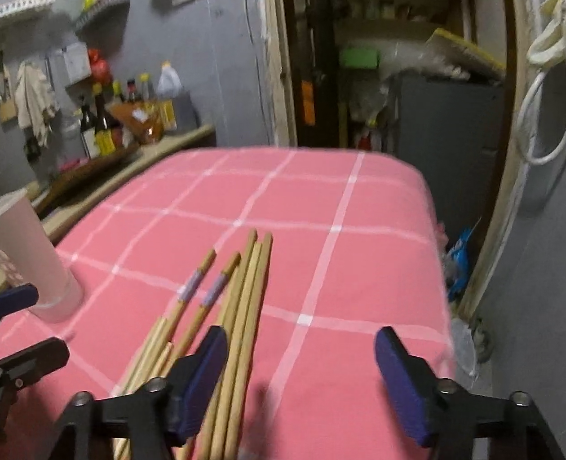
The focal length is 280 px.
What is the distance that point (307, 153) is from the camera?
430mm

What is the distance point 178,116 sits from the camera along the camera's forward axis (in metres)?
0.77

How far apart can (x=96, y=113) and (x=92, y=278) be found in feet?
2.86

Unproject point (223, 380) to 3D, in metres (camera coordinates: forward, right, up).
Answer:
(0.147, -0.038, -0.090)

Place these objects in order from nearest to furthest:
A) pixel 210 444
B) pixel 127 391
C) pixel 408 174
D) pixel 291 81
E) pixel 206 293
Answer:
pixel 210 444
pixel 127 391
pixel 206 293
pixel 408 174
pixel 291 81

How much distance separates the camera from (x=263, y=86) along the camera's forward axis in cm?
73.8

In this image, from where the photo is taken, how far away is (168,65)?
714 mm

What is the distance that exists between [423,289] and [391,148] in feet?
4.60

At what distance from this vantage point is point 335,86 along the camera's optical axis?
1429 millimetres

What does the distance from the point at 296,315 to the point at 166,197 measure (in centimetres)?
27.2

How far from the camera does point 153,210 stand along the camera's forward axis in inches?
13.61

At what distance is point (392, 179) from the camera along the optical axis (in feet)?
1.09

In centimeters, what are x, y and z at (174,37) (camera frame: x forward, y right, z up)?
(70.1, -36.1, 64.6)

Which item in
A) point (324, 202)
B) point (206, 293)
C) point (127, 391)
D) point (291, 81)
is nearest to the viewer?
point (127, 391)

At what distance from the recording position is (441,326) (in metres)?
0.16

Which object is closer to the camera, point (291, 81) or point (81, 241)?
point (81, 241)

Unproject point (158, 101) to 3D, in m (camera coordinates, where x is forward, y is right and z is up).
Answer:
(0.769, -0.405, 0.427)

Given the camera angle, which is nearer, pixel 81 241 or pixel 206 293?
pixel 206 293

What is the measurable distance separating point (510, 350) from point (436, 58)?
1.15m

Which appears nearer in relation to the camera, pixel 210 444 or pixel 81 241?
pixel 210 444

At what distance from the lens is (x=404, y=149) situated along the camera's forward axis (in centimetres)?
102.0

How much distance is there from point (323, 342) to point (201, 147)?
0.82m

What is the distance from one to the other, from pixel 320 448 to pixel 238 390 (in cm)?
5.9
